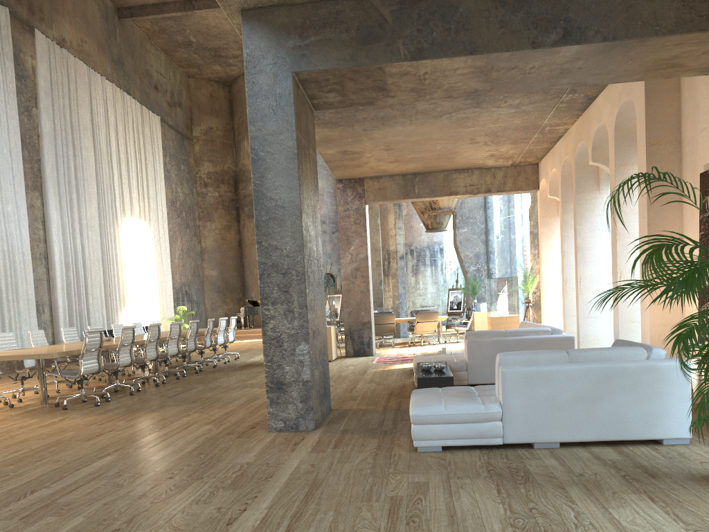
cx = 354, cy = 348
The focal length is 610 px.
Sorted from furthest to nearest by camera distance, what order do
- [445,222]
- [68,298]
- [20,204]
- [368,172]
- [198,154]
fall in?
[198,154] → [445,222] → [68,298] → [20,204] → [368,172]

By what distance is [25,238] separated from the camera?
14.9 metres

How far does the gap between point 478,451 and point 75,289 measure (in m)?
15.2

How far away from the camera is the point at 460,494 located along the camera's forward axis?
361cm

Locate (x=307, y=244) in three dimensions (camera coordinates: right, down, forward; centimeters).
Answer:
(-45, -99, 580)

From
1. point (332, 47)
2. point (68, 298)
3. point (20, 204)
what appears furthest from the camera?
point (68, 298)

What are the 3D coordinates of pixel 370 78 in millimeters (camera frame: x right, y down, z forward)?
(146, -2534, 5720)

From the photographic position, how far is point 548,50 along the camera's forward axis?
17.4ft

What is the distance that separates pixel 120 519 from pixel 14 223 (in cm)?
1348

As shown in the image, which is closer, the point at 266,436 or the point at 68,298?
the point at 266,436

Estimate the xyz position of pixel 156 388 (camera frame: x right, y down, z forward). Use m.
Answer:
(-3.16, 0.64, 9.69)

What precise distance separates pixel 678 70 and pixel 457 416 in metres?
4.25

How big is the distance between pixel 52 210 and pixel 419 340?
33.5 feet

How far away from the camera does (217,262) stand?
2786 cm

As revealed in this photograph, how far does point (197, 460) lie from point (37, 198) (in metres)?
13.8

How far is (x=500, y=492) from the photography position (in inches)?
142

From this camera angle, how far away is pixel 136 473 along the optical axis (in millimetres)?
4501

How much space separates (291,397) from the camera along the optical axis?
18.7ft

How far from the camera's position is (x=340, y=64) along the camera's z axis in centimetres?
542

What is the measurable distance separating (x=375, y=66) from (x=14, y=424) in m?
5.55

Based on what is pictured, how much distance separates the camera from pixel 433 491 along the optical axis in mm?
3690

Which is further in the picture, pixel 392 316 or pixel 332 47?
pixel 392 316

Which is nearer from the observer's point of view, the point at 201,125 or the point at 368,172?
the point at 368,172
